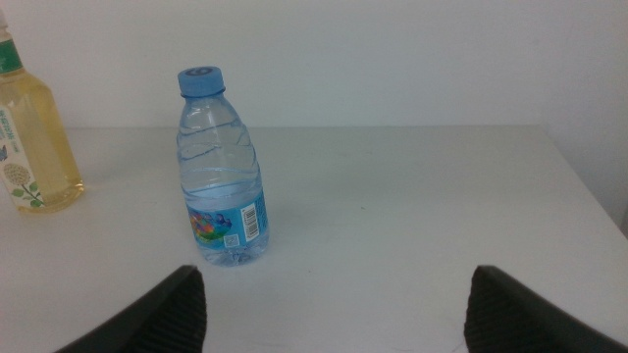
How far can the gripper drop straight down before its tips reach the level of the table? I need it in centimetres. 17.0
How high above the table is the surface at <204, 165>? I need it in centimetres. 10.1
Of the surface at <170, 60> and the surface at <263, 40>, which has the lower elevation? surface at <170, 60>
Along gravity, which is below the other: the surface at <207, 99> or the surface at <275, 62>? surface at <275, 62>
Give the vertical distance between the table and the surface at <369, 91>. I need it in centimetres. 5.0
